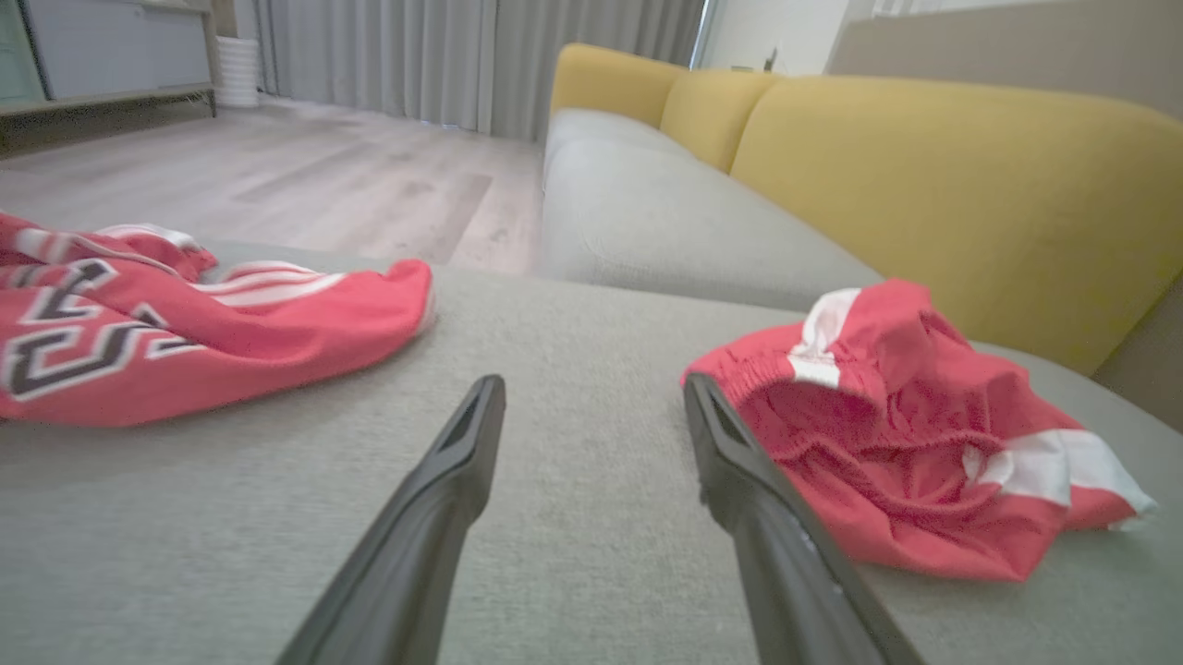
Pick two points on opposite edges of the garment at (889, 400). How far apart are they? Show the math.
Actual size ~ 14.8 cm
Opposite edges: (811, 311), (1035, 566)
Apparent size = sqrt((1035 - 811)**2 + (566 - 311)**2) = 339 px
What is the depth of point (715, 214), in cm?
80.0
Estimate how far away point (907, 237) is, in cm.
78.7
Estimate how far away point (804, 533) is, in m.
0.067
